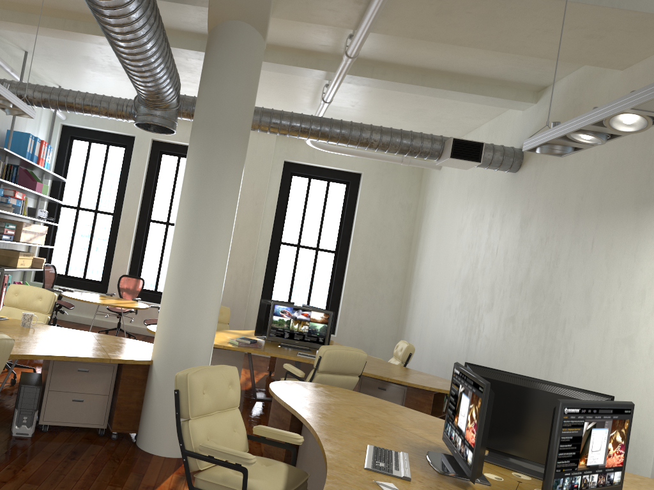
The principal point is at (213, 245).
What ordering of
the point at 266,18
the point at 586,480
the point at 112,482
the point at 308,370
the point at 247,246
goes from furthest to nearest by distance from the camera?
the point at 247,246 > the point at 308,370 > the point at 266,18 > the point at 112,482 > the point at 586,480

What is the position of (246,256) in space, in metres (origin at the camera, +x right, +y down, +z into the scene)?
(0.63, 0.23, 11.11)

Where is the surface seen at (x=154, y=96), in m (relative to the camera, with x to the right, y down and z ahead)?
(-0.65, -1.62, 6.17)

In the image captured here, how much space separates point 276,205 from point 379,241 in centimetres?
216

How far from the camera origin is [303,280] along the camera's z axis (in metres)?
19.2

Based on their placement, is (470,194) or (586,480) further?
(470,194)

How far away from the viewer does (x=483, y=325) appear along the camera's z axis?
7437 millimetres

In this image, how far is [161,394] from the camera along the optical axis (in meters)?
4.72

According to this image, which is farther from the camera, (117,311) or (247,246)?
(247,246)

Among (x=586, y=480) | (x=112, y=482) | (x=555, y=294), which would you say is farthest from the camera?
(x=555, y=294)

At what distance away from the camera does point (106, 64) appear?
29.1 feet

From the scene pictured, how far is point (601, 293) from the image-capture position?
5174 mm

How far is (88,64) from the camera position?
902 cm

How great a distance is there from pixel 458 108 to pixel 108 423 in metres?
6.49

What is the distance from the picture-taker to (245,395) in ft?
24.6

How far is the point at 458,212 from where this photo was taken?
29.6 ft

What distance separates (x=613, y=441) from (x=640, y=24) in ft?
11.5

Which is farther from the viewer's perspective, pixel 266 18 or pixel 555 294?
pixel 555 294

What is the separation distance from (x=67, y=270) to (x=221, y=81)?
25.9 feet

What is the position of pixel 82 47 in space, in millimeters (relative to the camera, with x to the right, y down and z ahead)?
(-1931, -2897, 8299)

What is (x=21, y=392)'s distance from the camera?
4.58 metres

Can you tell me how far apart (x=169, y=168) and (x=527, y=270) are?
42.2 feet

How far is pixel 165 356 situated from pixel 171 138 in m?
7.45
